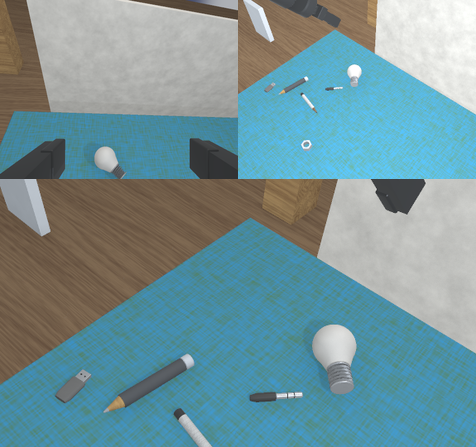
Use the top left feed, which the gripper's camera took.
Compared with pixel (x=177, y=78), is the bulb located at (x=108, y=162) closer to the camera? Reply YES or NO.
YES

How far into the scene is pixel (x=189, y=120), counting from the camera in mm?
518

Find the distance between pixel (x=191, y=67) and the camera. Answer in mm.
764

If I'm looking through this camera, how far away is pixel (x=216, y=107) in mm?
1055

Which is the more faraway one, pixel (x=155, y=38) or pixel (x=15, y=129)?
pixel (x=155, y=38)

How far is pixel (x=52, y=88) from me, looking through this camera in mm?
785

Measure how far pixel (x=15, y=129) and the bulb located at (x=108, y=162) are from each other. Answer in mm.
246

